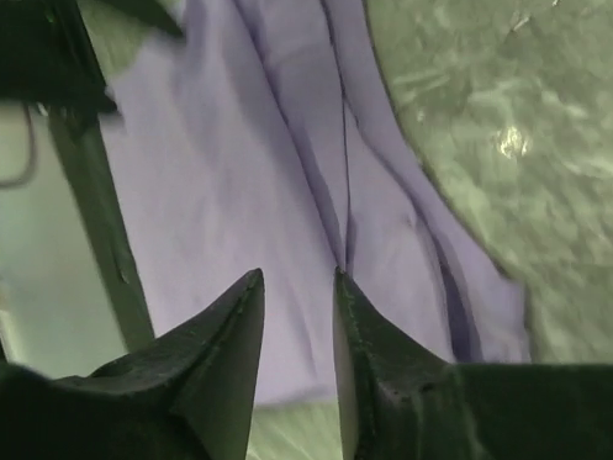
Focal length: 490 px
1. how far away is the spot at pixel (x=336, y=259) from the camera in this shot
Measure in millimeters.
~263 mm
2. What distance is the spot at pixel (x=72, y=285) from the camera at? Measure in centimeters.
~55.0 cm
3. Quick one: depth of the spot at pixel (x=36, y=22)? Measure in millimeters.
~442 mm
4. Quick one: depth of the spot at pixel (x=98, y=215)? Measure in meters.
~0.466 m
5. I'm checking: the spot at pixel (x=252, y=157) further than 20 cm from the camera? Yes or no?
Yes
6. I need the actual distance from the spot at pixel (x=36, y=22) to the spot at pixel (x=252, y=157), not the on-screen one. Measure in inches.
~11.9 in
